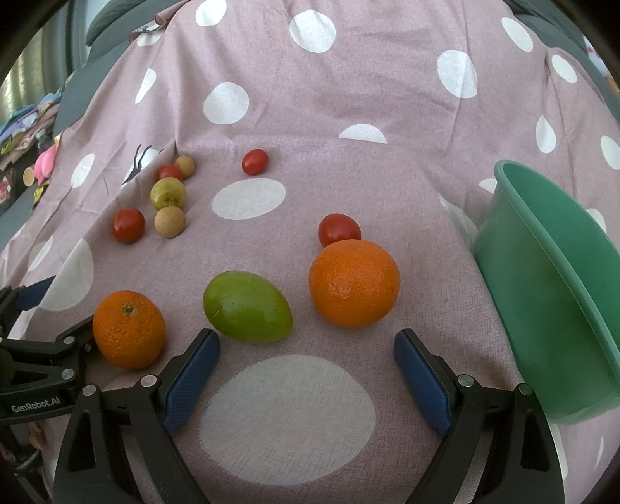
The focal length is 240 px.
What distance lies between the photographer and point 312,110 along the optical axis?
0.906 feet

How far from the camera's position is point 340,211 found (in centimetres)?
19.2

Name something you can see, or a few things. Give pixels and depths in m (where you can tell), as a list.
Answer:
- red tomato [339, 230]: 0.147 m
- green mango [247, 306]: 0.100 m
- green plastic bowl [543, 271]

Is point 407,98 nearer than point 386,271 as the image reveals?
No

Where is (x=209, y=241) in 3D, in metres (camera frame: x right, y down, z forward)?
(-0.075, -0.018, 0.170)

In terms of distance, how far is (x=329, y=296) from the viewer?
105 mm

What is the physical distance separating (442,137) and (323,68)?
18.4 centimetres

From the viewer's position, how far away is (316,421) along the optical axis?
83 millimetres

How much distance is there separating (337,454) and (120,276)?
18.4 centimetres

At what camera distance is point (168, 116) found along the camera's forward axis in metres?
0.245

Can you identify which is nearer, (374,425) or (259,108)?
(374,425)

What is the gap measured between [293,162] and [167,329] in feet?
0.663

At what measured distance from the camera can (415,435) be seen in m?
0.070

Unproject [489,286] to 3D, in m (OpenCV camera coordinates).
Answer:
(0.097, 0.011, 0.102)

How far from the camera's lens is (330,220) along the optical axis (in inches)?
6.00

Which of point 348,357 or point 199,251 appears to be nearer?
point 348,357

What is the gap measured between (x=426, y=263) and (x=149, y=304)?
159mm

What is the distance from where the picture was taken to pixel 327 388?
0.097 metres
